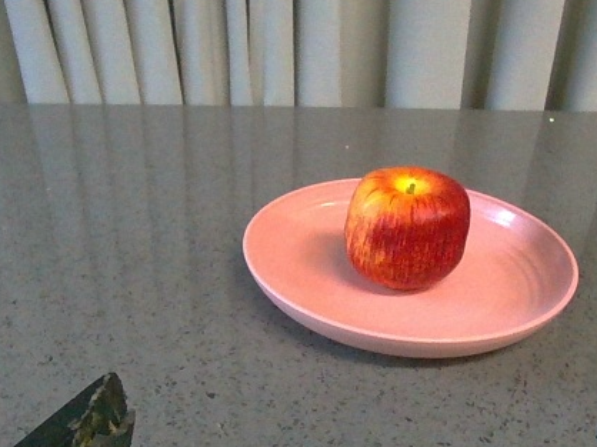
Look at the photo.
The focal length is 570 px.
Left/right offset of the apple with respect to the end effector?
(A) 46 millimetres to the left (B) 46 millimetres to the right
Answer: B
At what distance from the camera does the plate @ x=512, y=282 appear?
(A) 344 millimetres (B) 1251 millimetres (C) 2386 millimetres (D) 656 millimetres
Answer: A
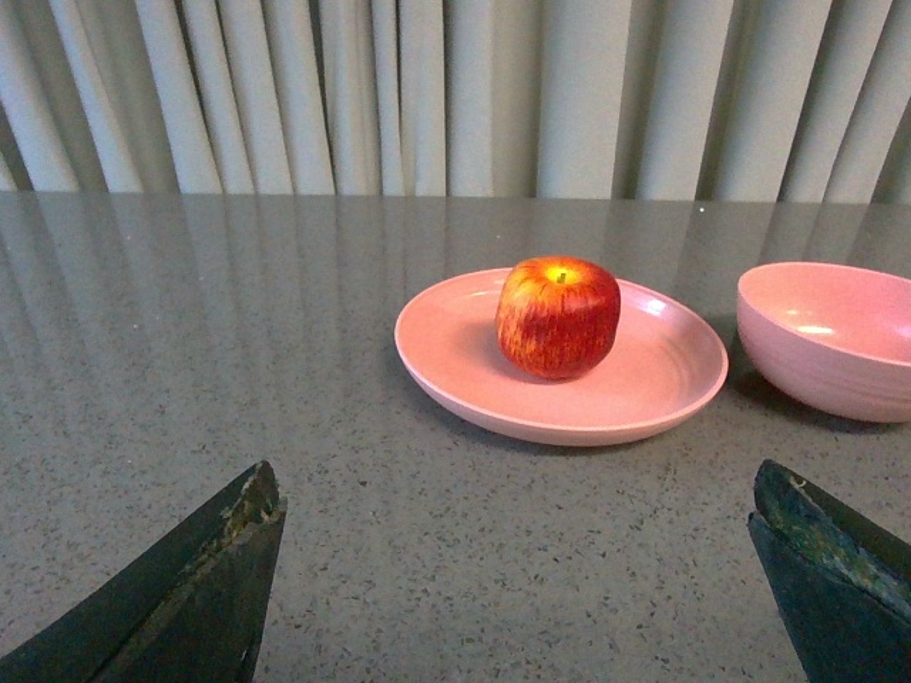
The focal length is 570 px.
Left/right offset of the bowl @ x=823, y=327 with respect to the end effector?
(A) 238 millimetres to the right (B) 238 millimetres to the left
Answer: A
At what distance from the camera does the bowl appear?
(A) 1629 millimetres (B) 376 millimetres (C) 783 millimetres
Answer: B
